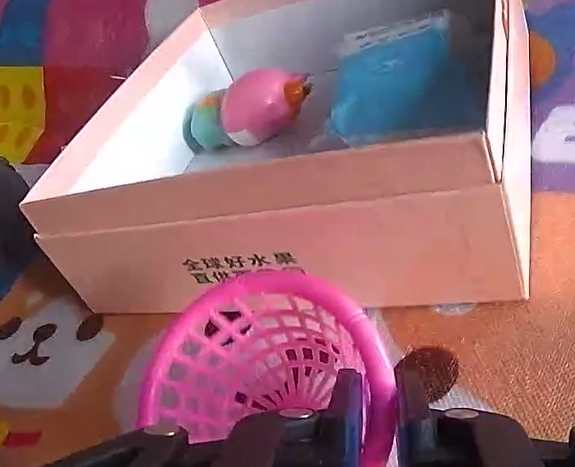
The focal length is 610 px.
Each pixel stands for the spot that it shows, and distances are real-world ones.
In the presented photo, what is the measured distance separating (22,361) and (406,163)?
8.54 inches

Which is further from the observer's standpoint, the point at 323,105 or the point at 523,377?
the point at 323,105

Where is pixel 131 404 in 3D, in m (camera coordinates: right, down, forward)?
(-0.063, 0.066, 0.230)

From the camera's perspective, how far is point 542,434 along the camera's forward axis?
0.507 feet

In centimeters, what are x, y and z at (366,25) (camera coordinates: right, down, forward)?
(4.4, -12.1, 34.0)

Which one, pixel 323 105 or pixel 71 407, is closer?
pixel 71 407

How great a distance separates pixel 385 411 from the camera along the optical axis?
12.2 cm

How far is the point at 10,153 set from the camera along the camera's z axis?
532 mm

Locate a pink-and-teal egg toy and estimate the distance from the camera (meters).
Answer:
(252,109), 0.324 meters

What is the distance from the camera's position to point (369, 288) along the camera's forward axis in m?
0.21

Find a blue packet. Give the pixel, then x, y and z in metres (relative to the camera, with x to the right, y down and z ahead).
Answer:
(392, 80), at (0.043, -0.064, 0.250)

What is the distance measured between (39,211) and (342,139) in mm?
131

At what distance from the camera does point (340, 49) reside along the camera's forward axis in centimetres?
29.5

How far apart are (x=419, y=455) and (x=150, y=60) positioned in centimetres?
28.9

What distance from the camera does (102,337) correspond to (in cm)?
27.0

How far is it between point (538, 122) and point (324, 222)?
132 mm

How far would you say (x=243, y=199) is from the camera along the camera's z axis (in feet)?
0.66

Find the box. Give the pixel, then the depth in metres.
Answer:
[285,179], 0.190 metres

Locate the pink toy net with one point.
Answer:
(269, 359)

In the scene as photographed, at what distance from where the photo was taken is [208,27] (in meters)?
0.38
